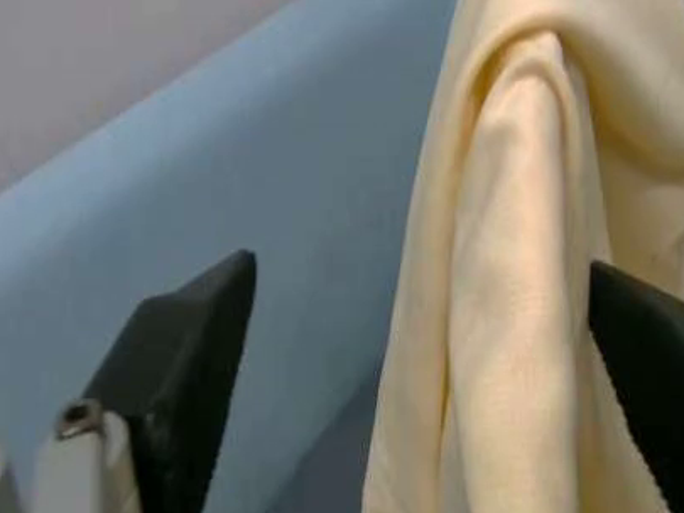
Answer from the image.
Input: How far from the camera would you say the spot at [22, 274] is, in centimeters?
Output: 50.3 cm
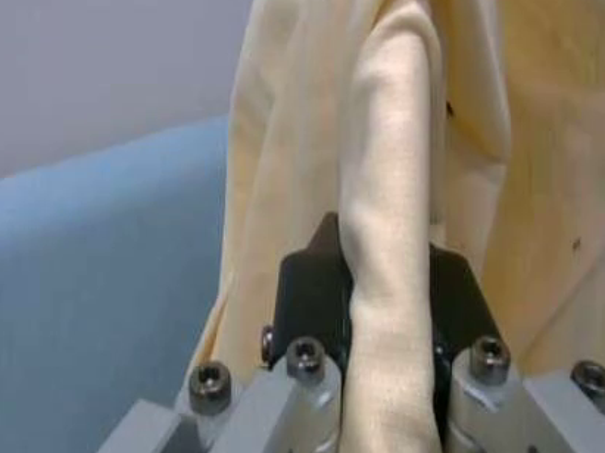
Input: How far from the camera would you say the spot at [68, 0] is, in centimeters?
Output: 58.5 cm
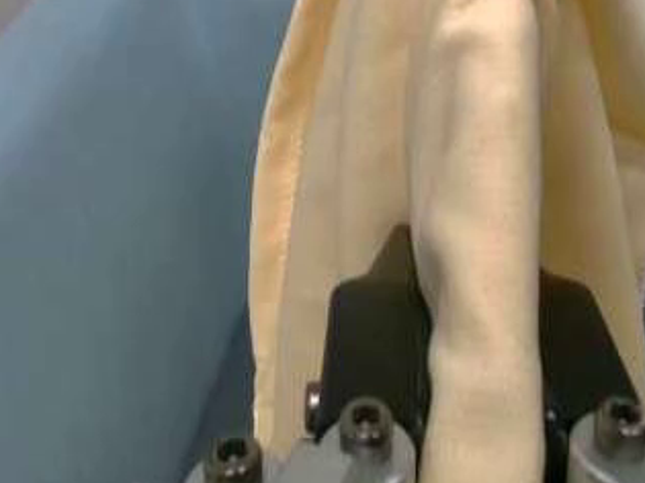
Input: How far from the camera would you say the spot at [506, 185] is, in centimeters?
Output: 10.5 cm
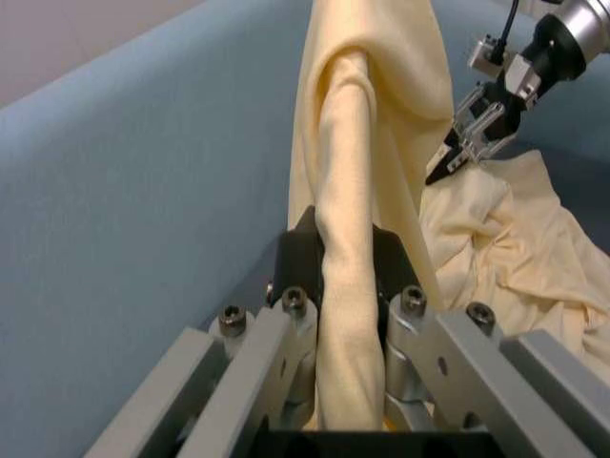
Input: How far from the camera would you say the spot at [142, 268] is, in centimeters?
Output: 54.0 cm
